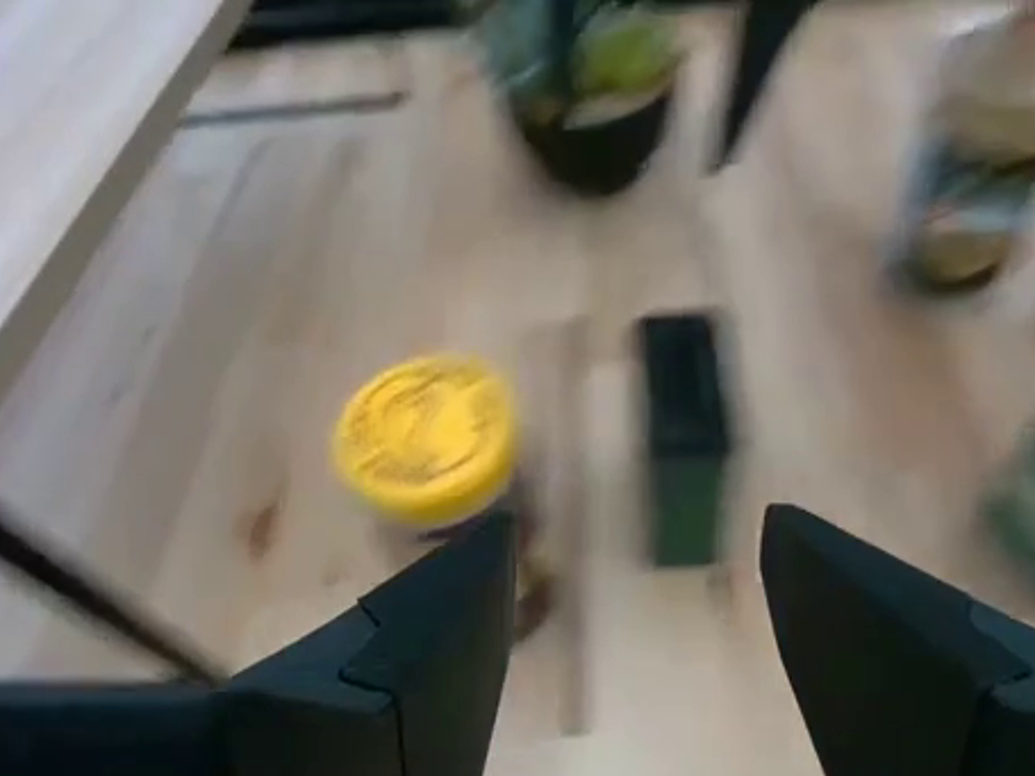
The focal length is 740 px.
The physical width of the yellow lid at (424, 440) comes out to 48 mm.
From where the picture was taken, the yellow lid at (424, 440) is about 191 mm away.
